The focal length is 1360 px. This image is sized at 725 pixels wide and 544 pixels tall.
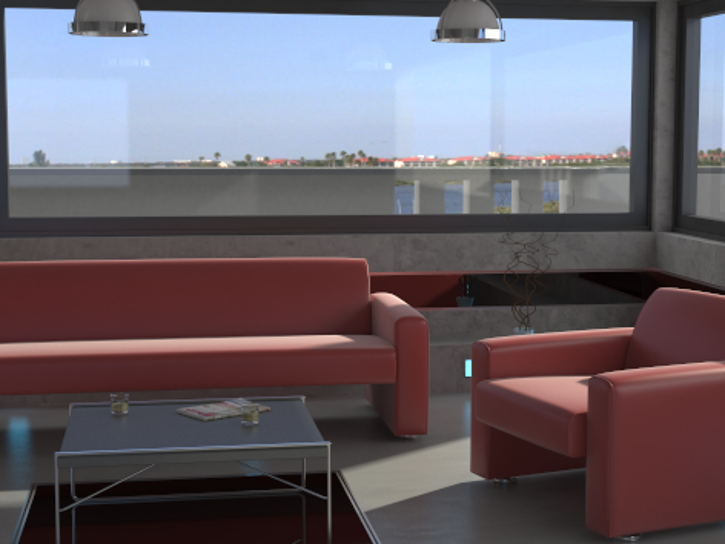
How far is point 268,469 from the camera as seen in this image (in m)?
6.55

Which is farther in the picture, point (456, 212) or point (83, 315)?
point (456, 212)

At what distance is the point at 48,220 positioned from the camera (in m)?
8.39

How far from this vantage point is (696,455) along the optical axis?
5383mm

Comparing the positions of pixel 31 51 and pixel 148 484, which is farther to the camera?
pixel 31 51

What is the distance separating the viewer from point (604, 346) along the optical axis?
6351 millimetres

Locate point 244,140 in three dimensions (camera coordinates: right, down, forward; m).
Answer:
(-0.73, -0.82, 8.57)

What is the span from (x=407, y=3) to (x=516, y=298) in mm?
2005

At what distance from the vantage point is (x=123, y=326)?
7.54m

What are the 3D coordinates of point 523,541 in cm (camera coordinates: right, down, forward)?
(64, 107, 537)

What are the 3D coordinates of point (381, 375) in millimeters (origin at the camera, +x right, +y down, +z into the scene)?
(99, 530, 6956)

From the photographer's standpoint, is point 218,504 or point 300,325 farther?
point 300,325

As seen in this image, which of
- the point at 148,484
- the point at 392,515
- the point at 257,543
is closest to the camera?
the point at 257,543

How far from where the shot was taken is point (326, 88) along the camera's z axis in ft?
28.3

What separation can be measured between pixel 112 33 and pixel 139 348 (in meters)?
1.58

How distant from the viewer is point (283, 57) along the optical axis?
28.1 feet

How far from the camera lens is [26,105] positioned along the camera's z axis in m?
8.35

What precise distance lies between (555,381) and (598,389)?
71cm

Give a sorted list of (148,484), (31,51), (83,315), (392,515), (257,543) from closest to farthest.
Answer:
(257,543) → (392,515) → (148,484) → (83,315) → (31,51)

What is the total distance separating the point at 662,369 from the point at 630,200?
375cm

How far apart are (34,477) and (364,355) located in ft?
5.60

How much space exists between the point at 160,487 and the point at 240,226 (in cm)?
265

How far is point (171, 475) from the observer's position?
6.45m
